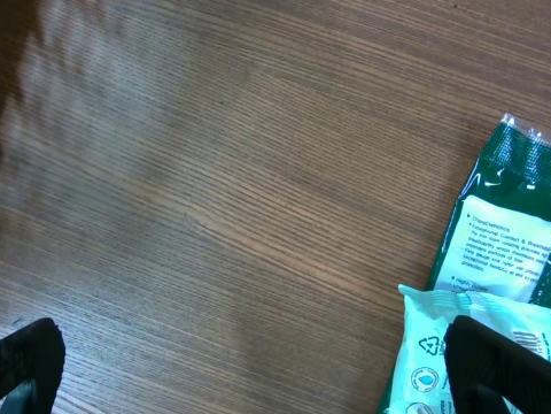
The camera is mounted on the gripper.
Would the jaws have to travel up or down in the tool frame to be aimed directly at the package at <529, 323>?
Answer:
The gripper should go down.
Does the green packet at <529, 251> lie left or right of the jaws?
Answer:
It's right for the green packet at <529, 251>.
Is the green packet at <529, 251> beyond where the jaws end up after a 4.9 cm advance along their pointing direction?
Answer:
Yes.
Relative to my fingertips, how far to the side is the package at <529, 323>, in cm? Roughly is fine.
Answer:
Looks like 14 cm right.
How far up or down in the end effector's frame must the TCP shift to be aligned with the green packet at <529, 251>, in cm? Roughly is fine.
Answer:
Go 4 cm down.
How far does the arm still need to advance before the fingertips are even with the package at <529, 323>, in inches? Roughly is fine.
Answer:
I'd say 3 in.
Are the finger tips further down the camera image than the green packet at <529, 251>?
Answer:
Yes.
